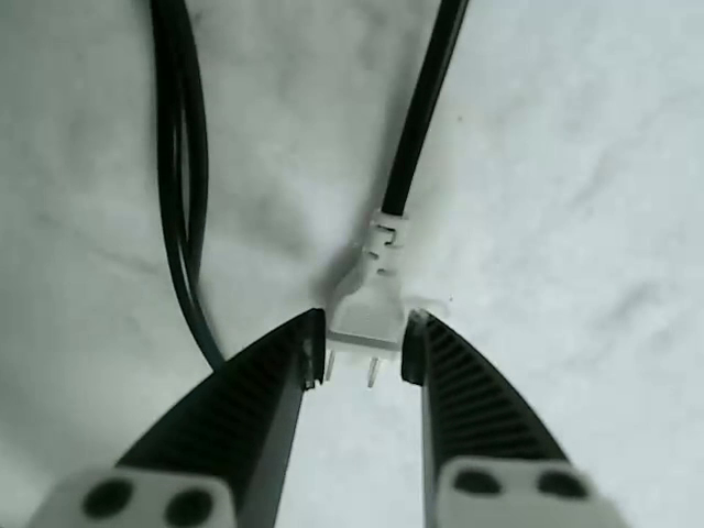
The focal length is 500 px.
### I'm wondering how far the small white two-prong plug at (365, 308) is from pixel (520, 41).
Approx. 6.9 centimeters.

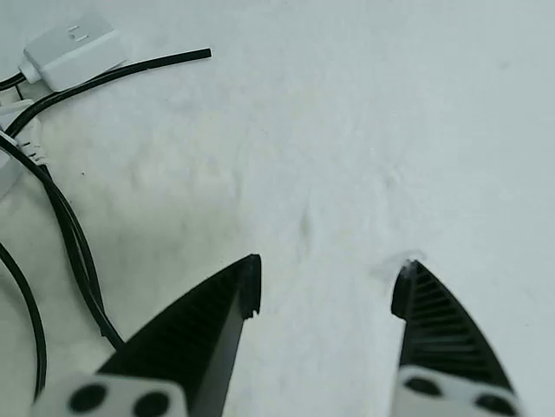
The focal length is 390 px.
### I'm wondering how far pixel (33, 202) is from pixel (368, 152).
Approx. 19.4 centimeters.

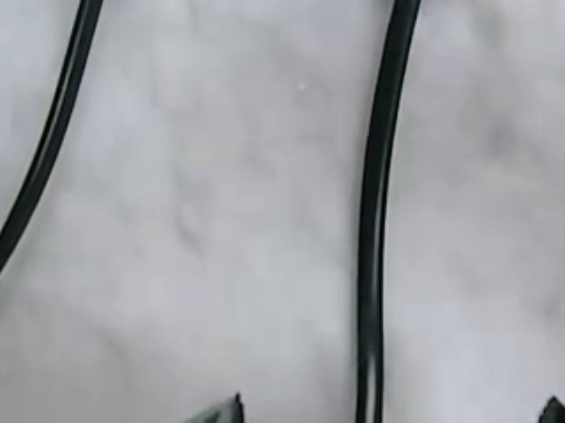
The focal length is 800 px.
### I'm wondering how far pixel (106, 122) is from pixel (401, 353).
Approx. 7.5 centimeters.

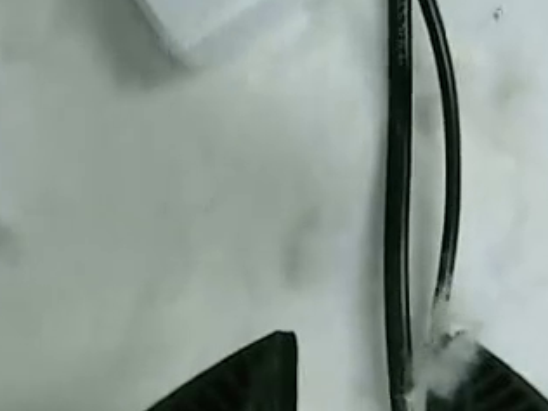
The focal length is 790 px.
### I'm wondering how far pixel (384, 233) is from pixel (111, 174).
Approx. 6.1 centimeters.

